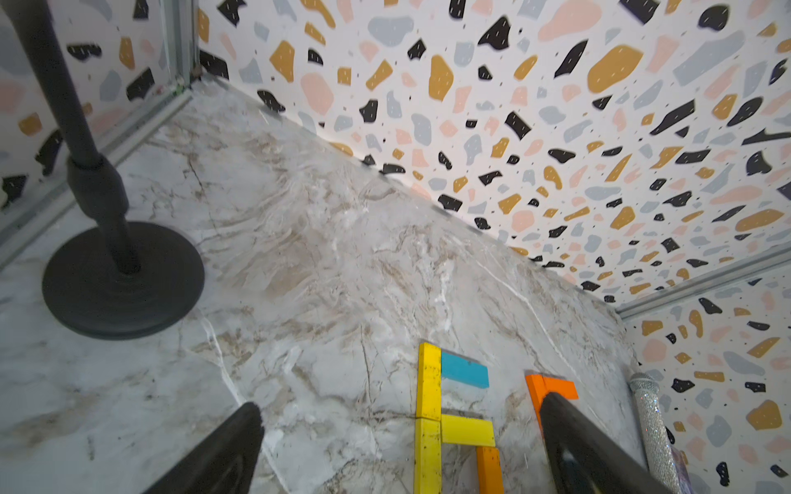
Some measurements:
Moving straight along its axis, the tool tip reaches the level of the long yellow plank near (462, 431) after 164 mm.
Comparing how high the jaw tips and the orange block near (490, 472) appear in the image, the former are higher.
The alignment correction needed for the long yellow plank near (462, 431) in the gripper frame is 94 mm to the right and 266 mm down.
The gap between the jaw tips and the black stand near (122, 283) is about 294 mm.
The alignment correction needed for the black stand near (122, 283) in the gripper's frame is 245 mm to the left and 47 mm down.
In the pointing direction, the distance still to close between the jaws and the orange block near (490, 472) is 138 mm.
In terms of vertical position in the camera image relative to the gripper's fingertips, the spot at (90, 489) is further down.
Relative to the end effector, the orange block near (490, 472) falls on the right.
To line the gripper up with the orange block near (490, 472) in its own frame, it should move 127 mm to the right and 303 mm down.
